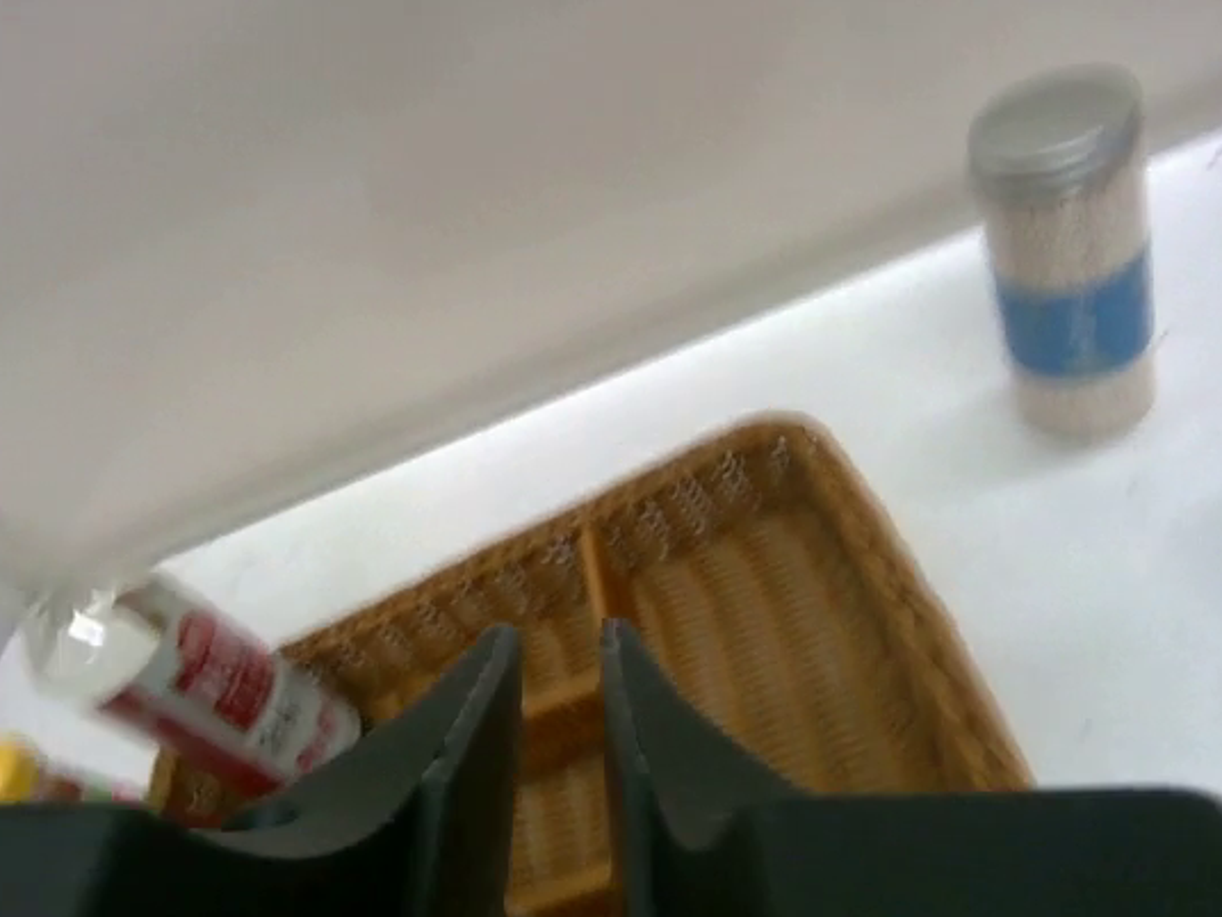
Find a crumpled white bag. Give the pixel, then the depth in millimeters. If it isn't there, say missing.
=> missing
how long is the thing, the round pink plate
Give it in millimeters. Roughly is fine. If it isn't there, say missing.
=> missing
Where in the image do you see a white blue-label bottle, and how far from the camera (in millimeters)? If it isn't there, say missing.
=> (1061, 256), 347 mm
